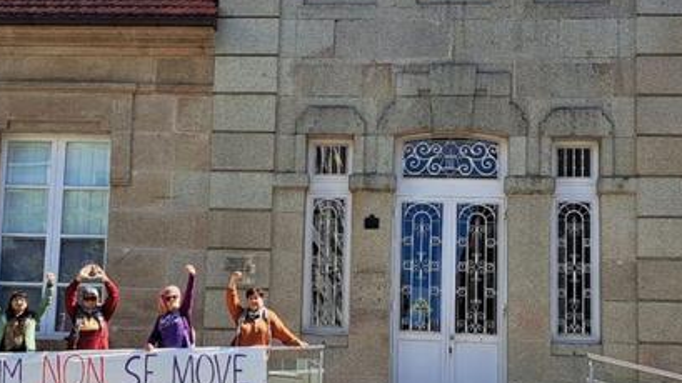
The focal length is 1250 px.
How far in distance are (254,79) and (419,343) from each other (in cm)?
320

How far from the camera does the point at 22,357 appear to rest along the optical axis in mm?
10928

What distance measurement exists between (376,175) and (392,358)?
5.99 ft

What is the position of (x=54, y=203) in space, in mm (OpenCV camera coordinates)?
(-3028, 128, 13250)

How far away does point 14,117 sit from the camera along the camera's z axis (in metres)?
13.2

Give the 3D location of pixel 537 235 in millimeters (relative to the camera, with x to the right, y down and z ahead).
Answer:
(1952, 436, 12377)

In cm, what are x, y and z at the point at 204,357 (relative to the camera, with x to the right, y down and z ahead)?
(-117, 142, 1079)

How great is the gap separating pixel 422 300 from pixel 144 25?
4045 mm

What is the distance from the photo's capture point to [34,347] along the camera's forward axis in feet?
37.4

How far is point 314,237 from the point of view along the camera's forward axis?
12.8 m

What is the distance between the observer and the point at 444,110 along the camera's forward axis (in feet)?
41.2

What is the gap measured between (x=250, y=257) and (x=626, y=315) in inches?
148

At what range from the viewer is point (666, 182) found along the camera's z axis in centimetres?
1231

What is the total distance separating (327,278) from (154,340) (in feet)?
7.44

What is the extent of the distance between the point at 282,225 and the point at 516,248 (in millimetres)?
2364

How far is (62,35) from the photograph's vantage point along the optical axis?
13170mm

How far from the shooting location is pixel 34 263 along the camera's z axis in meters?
13.3

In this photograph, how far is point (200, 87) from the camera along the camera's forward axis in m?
13.1
